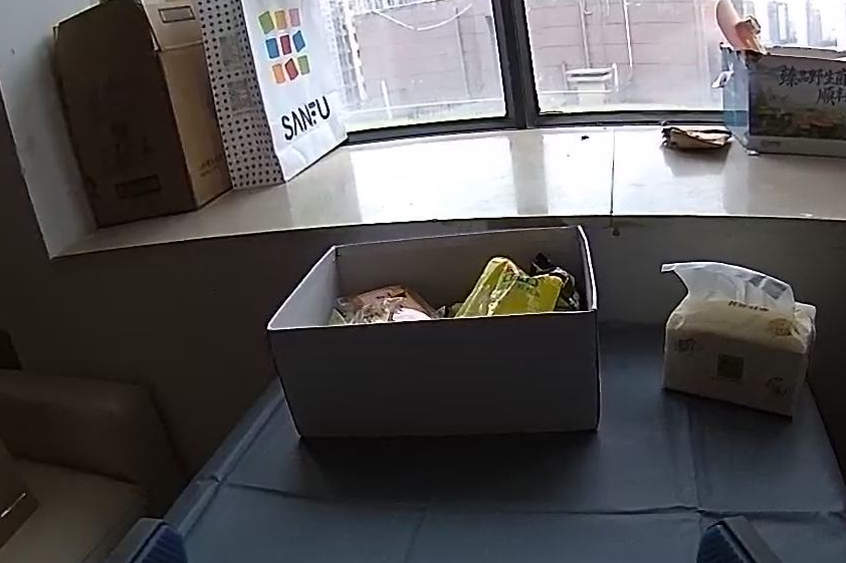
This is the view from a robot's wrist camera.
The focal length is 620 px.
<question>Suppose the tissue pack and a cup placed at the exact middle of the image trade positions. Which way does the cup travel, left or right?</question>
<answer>right</answer>
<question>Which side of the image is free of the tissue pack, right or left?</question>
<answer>left</answer>
